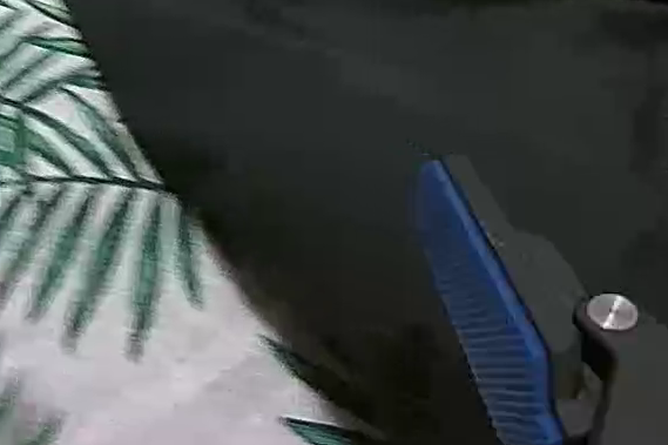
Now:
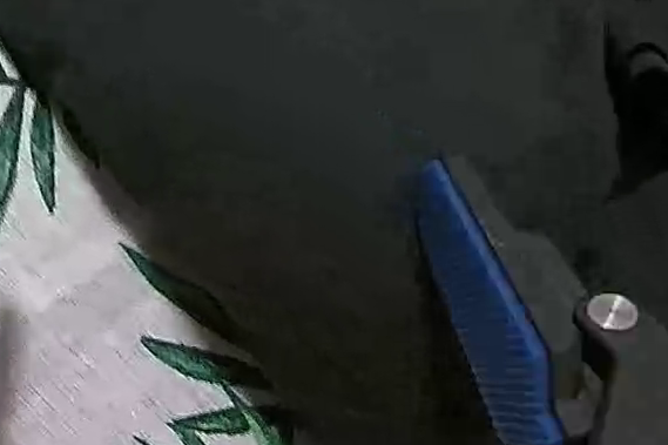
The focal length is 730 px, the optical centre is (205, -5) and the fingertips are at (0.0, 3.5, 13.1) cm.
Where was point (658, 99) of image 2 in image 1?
out of view
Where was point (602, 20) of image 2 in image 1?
out of view
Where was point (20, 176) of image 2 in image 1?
[164, 275]
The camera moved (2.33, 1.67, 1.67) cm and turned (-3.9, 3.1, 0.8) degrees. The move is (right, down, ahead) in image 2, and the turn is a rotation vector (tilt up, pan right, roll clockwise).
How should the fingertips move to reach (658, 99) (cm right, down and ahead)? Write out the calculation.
Match in image 1: out of view, so can't triangulate
Estimated depth: about 17.6 cm
Right of the camera: about 12.8 cm
Down from the camera: about 2.9 cm
Offset = (right, down, depth) - fingertips = (12.8, 2.9, 17.6) - (0.0, 3.5, 13.1) = (12.8, -0.6, 4.5) cm
Between the fingers? no
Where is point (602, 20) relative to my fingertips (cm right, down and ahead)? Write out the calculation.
Match in image 1: out of view, so can't triangulate
Estimated depth: about 18.5 cm
Right of the camera: about 11.3 cm
Down from the camera: about 0.7 cm
Offset = (right, down, depth) - fingertips = (11.3, 0.7, 18.5) - (0.0, 3.5, 13.1) = (11.3, -2.8, 5.4) cm
Between the fingers? no
